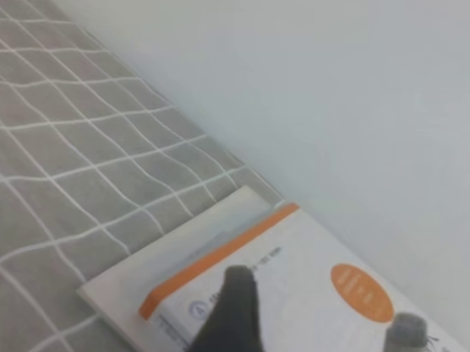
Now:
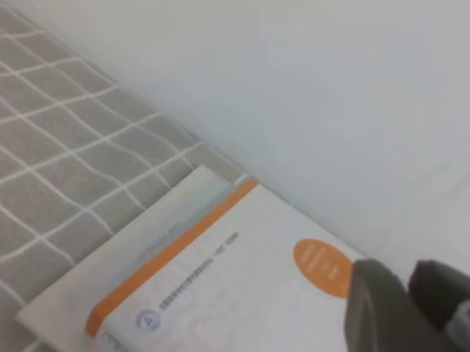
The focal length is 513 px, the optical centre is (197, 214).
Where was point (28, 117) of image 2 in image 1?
[93, 122]
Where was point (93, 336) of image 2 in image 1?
[146, 318]
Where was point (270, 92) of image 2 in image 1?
[317, 125]
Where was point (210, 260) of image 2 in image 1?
[255, 267]
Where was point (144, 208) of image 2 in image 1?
[192, 216]
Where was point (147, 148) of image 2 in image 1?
[197, 163]
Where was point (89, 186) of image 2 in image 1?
[144, 188]
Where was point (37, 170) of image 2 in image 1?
[100, 168]
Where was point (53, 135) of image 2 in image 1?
[115, 140]
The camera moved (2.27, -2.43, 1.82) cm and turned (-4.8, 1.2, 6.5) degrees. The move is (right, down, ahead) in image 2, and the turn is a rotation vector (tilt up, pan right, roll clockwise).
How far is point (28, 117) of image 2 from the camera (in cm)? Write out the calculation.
Same point in image 1: (93, 122)
Lens distortion: small
Corrected for the turn = (93, 122) rotated by (4.8, -1.2, -6.5) degrees = (67, 90)
Parallax in x = 67 - 28 = 39 px
Pixels from centre = 67 - 197 = -130 px
Depth = (focal length × move right - pixels from centre × move ahead) / parallax = (513 × 2.27 - (-130) × 1.82) / 39 = (1164.51 - (-236.6)) / 39 = 1401.11 / 39 = 35.9 cm
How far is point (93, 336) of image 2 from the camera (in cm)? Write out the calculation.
Same point in image 1: (146, 318)
Lens distortion: small
Corrected for the turn = (146, 318) rotated by (4.8, -1.2, -6.5) degrees = (145, 280)
Parallax in y = 280 - 336 = -56 px
Pixels from centre = 280 - 214 = 66 px
Depth = (focal length × move down - pixels from centre × move ahead) / parallax = (513 × (-2.43) - 66 × 1.82) / (-56) = (-1246.59 - 120.12) / (-56) = -1366.71 / (-56) = 24.4 cm
